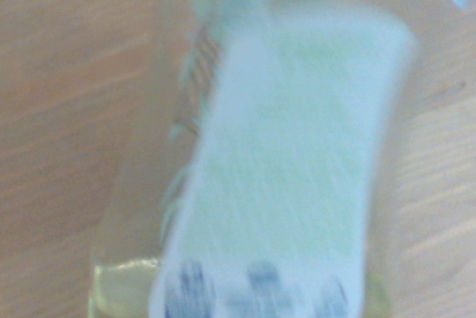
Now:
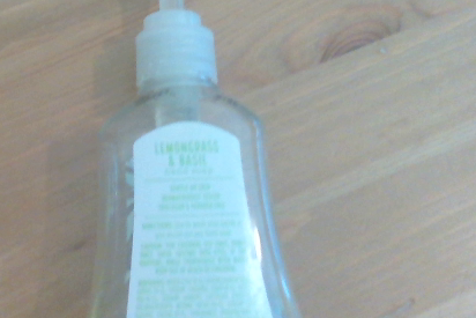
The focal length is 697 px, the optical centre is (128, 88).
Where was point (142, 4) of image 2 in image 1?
out of view
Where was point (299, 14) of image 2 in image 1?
out of view
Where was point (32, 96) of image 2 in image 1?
out of view
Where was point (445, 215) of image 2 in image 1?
out of view
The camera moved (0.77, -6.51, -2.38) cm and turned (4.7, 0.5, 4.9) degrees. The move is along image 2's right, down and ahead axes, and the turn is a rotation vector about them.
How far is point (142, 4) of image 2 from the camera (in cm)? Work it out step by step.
Same point in image 1: out of view, so can't triangulate
Estimated depth ≈ 26.3 cm
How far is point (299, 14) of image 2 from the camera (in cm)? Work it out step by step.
Same point in image 1: out of view, so can't triangulate
Estimated depth ≈ 26.3 cm
